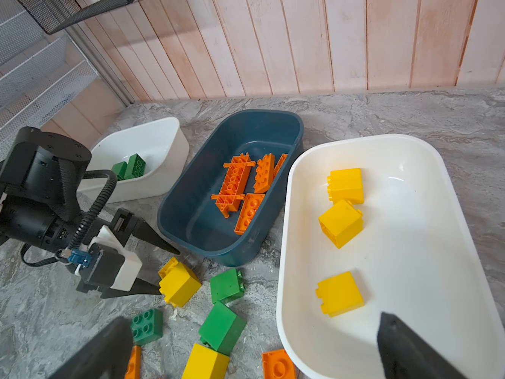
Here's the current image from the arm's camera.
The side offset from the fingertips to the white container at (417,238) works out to 190 millimeters right.
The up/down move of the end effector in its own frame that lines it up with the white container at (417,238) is 92 millimeters down.
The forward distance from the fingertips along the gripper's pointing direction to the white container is 166 millimeters.
